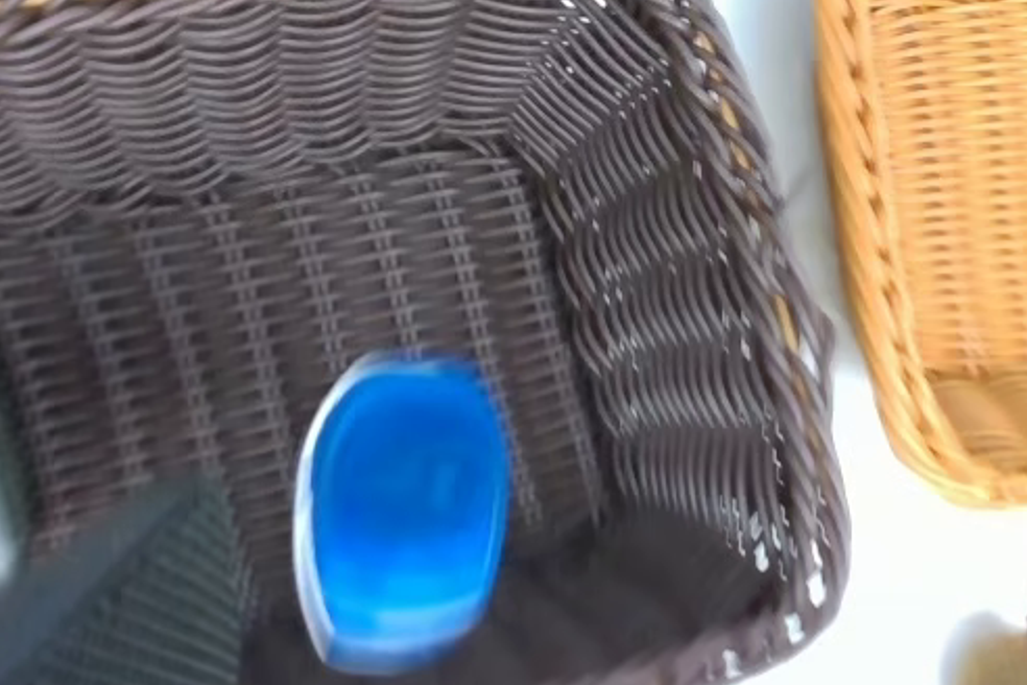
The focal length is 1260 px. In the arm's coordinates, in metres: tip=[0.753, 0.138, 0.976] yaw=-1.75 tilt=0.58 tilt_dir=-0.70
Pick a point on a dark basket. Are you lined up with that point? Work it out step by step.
Dark basket: at (224, 172)
Going straight down, the gripper lands at: (451, 432)
Offset right in the picture: about -0.033 m
Offset up in the picture: about 0.060 m
Picture right, in the arm's axes = (cos(yaw), sin(yaw)) = (cos(-1.75), sin(-1.75)) = (-0.178, -0.984)
Picture up, in the arm's axes = (-sin(yaw), cos(yaw)) = (0.984, -0.178)
Move = offset right * picture right + offset up * picture up = -0.033 * (-0.178, -0.984) + 0.060 * (0.984, -0.178) = (0.065, 0.022) m
Goal = tip + move = (0.753, 0.138) + (0.065, 0.022) = (0.818, 0.160) m
Length of the move = sqrt(0.065^2 + 0.022^2) = 0.069 m
Lined up (within 0.02 m)? 0.069 >= 0.02, so no
